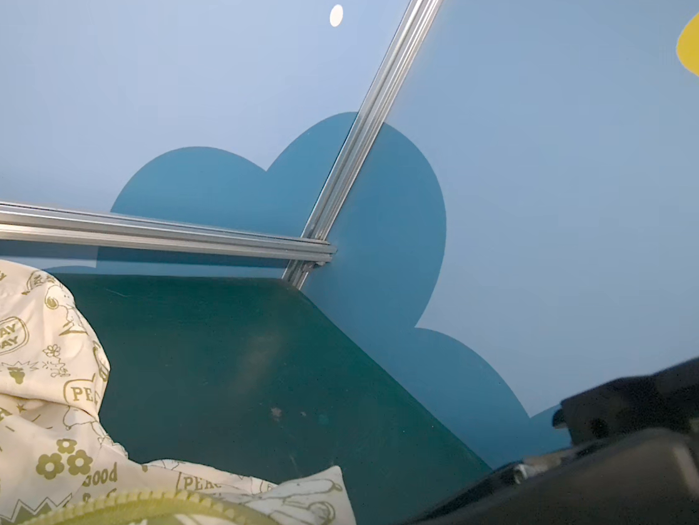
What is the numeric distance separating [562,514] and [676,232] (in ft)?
2.11

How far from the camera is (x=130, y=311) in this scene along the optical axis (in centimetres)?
47.9

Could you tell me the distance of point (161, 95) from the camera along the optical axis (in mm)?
490

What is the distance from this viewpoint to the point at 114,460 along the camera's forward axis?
0.26 metres

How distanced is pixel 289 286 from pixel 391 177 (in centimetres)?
25.9

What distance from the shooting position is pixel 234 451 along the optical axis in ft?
1.26

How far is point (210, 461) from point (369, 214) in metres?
0.54

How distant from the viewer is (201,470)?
313 mm

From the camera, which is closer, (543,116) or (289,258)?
(543,116)

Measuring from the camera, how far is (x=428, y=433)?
0.62 metres

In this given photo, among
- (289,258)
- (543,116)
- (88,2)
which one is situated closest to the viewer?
(88,2)

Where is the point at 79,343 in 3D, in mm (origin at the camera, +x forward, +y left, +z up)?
(318, 229, -63)

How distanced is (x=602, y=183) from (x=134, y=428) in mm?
648

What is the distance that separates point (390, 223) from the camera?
790mm

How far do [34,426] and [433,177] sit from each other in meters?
0.66

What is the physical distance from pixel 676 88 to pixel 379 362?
20.32 inches

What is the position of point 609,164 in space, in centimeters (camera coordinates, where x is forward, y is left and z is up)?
(65.0, -33.0, 11.2)

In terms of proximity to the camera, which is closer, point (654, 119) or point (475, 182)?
point (654, 119)

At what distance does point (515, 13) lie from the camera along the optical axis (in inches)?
28.15

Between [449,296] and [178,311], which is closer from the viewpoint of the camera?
[178,311]

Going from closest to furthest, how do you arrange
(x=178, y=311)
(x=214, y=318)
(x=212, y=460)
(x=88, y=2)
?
(x=212, y=460)
(x=88, y=2)
(x=178, y=311)
(x=214, y=318)

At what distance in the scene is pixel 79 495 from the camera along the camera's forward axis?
0.761ft

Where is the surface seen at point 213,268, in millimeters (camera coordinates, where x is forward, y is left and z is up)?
(683, 230, -11)
